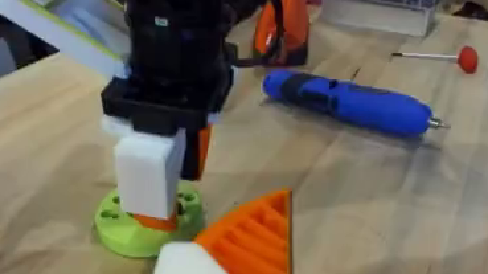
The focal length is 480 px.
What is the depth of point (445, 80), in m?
0.679
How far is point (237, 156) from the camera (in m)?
0.508
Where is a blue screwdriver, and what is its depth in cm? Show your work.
Position in the image: (388, 111)
Endpoints: (263, 81), (447, 127)
Size in pixels = √((447 - 263)² + (127 - 81)²) = 190 px
Physical size ≈ 22.7 cm
Depth = focal length · physical size / size in pixels = 480 · 22.7 / 190 = 57.3 cm
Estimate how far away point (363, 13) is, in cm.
81.8
